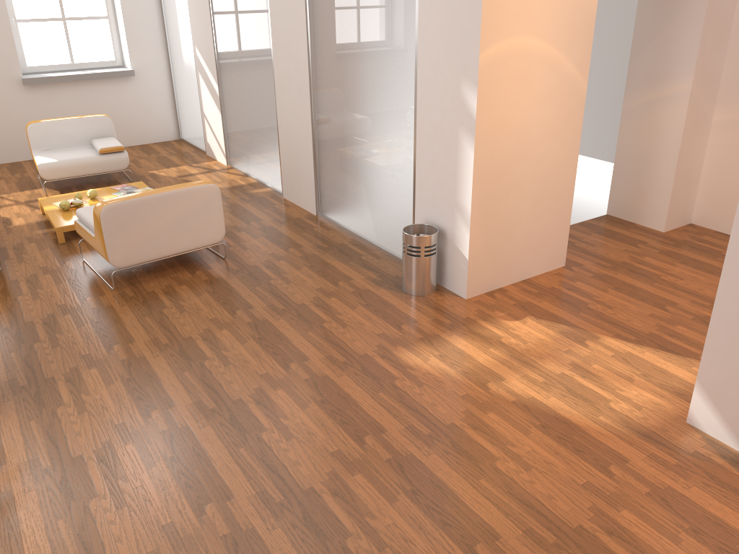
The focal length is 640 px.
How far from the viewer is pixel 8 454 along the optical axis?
9.97 feet

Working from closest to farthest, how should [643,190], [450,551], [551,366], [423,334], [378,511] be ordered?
[450,551]
[378,511]
[551,366]
[423,334]
[643,190]

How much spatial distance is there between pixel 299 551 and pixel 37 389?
1.92 metres

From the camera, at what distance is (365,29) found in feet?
15.4

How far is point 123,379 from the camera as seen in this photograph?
3603mm

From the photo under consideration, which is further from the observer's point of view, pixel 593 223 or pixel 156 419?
pixel 593 223

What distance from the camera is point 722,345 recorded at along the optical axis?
2918 mm

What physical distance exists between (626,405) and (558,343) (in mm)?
656

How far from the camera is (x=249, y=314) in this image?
4.29m

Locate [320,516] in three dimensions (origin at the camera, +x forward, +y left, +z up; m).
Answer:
(2.65, 0.21, -1.00)

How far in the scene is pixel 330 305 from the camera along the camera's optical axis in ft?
14.4

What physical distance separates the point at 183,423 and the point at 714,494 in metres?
2.47

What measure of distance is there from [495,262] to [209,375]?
2086 mm

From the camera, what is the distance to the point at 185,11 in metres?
7.75

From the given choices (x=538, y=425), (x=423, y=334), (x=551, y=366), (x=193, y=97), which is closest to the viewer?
(x=538, y=425)

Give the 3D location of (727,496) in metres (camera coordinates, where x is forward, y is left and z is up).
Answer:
(2.72, -1.52, -0.93)

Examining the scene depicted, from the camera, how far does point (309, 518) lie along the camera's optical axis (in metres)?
2.65

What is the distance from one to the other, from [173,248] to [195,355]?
4.13 ft

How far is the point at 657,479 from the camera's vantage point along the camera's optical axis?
9.26 ft

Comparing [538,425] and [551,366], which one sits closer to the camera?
[538,425]

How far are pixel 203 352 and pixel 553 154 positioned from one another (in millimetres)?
2684

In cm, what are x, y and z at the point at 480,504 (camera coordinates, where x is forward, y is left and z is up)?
(270, -47, -96)

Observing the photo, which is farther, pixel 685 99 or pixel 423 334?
pixel 685 99
